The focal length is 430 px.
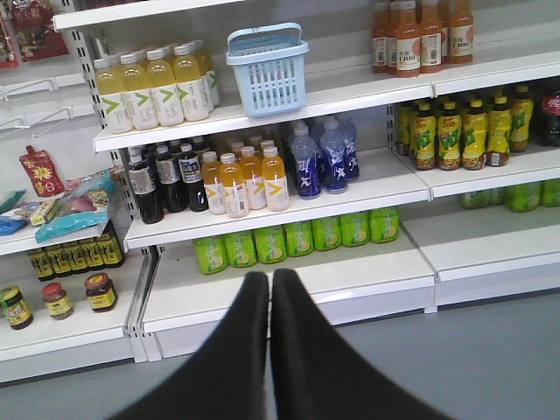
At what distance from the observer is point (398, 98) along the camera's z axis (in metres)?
1.12

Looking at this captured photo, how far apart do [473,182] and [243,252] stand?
2.418 ft

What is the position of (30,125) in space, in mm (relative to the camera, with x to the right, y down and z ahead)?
(-757, -215, 1380)

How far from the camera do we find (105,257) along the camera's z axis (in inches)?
62.14

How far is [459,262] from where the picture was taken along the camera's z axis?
4.230 ft

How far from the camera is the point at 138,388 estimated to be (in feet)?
4.17

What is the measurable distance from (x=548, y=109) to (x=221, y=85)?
1020 mm

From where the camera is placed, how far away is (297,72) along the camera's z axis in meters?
1.04

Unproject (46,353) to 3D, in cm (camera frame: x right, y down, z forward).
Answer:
(-65.5, 47.5, 128.4)

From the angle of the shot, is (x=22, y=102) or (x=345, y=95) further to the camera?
(x=22, y=102)

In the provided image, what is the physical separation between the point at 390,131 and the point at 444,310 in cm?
62.3

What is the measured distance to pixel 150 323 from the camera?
1.29 metres

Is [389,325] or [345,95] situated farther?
[389,325]

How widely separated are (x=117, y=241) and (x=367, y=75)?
41.18 inches

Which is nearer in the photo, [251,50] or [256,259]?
[251,50]

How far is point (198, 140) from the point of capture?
51.28 inches

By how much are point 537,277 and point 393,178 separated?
0.52 meters

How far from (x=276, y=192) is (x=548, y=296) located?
0.90 m

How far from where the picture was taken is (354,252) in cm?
145.8

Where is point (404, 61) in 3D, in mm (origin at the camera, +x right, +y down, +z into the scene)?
(379, -367, 1209)

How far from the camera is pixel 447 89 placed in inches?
44.39
